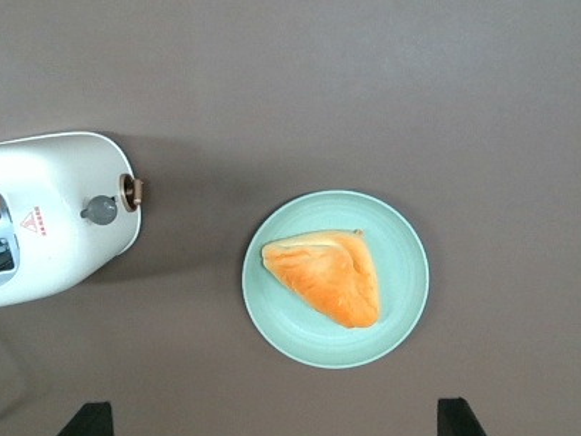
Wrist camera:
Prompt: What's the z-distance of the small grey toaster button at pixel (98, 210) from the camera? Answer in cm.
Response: The small grey toaster button at pixel (98, 210) sits about 45.2 cm away.

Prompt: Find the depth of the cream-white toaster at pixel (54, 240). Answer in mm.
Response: It's 444 mm away.

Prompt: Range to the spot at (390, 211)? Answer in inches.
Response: Estimated at 22.8 in.

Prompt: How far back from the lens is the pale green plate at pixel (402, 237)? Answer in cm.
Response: 58.6 cm from the camera.

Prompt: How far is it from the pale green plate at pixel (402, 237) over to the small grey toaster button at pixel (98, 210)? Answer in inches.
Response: It comes to 12.1 in.

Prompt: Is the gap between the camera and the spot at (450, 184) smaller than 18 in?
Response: no

